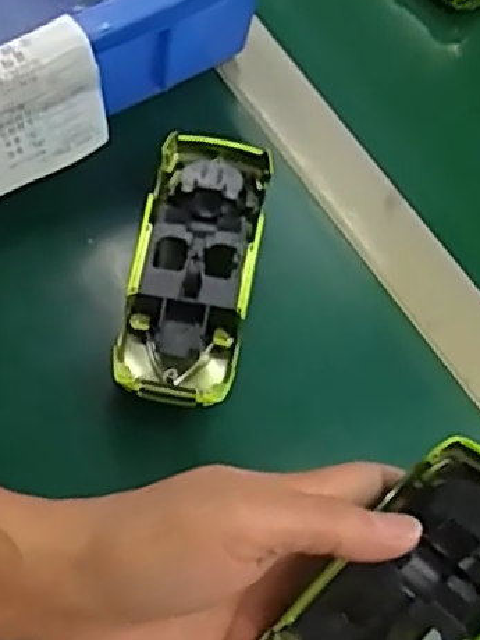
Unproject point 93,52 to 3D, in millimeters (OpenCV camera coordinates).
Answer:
(-64, -113, 370)

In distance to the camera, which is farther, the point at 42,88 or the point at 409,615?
the point at 42,88

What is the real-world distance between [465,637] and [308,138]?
0.917 ft

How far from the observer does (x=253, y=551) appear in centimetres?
24.5

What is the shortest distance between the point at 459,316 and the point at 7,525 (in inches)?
9.99

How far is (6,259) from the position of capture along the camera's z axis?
0.427m

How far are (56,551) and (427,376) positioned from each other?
0.230 m

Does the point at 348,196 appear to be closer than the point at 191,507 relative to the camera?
No

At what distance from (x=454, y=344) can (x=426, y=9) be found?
22.7 cm

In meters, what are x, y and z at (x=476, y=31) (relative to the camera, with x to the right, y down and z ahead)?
(0.138, -0.167, 0.536)

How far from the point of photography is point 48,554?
24.1 cm

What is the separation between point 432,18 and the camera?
1.751 ft

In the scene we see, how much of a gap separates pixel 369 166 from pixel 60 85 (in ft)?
0.560

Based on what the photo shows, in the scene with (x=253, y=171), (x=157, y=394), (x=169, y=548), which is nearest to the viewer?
(x=169, y=548)

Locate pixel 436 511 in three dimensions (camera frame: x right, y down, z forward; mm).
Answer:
(67, 66, 283)

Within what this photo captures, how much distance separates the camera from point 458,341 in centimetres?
41.3

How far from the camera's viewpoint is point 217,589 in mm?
245

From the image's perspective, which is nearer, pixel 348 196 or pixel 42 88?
pixel 42 88

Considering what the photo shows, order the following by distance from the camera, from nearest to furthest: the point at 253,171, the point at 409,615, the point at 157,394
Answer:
the point at 409,615
the point at 157,394
the point at 253,171

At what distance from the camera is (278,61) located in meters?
0.472

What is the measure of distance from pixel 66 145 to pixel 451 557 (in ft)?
0.813

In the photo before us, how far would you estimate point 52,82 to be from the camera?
0.361 metres

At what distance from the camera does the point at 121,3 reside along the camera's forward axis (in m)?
0.375
